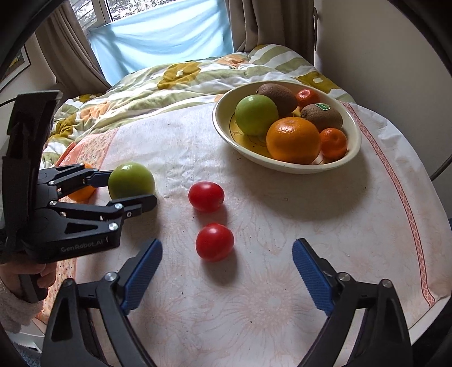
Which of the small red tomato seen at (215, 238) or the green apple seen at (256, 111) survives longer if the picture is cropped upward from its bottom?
the green apple
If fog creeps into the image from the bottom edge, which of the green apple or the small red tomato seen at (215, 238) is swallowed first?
the small red tomato
